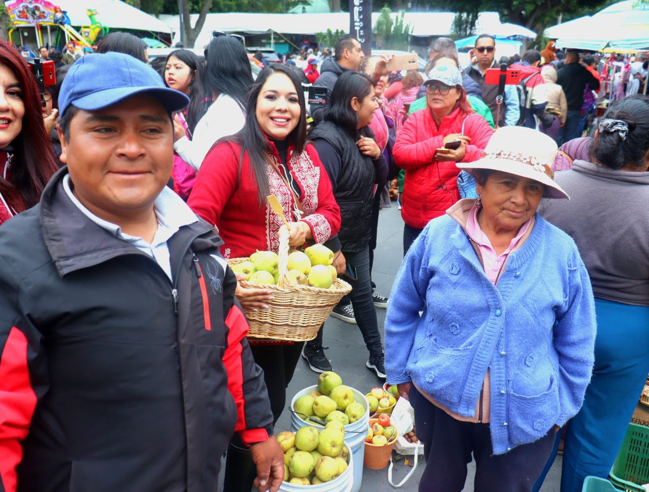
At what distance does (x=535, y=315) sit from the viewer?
2023mm

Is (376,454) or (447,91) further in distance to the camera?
(447,91)

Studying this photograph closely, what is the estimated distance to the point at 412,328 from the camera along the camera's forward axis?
2.38m

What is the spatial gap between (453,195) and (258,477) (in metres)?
2.87

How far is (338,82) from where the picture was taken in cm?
395

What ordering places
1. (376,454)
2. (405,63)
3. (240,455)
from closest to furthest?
(240,455) → (376,454) → (405,63)

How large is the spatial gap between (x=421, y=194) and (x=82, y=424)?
332 cm

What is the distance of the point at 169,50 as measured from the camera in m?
14.6

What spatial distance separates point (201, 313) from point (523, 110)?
7977 mm

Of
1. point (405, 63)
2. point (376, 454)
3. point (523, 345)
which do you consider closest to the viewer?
point (523, 345)

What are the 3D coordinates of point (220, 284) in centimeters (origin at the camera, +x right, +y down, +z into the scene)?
(-32, 12, 160)

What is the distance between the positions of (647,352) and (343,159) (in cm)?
228

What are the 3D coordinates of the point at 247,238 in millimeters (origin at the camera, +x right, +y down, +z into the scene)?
(-399, -41, 2674)

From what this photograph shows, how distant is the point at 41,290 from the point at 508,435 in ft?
5.82

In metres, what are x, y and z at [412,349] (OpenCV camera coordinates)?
(0.40, 0.47, 2.36)

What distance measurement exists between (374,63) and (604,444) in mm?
5013

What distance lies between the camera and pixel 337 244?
3.12 metres

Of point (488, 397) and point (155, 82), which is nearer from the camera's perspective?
point (155, 82)

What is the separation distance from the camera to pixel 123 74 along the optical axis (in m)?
1.36

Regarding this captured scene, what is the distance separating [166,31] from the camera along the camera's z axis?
2756cm

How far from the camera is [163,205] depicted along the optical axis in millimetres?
1590

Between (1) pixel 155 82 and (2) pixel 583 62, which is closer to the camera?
(1) pixel 155 82

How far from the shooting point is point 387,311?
2393mm
